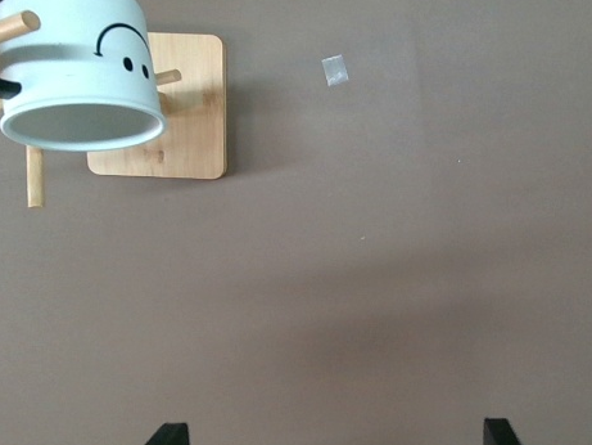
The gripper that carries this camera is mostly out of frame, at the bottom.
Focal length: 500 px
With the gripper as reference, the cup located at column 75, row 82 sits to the left.
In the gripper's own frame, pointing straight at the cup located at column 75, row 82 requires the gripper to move up.
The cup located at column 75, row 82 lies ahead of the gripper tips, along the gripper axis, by 13.5 cm.
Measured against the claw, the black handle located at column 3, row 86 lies left.
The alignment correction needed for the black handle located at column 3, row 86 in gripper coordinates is 19.7 cm to the left and 14.0 cm up.
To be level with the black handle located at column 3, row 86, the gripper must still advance 12.5 cm.
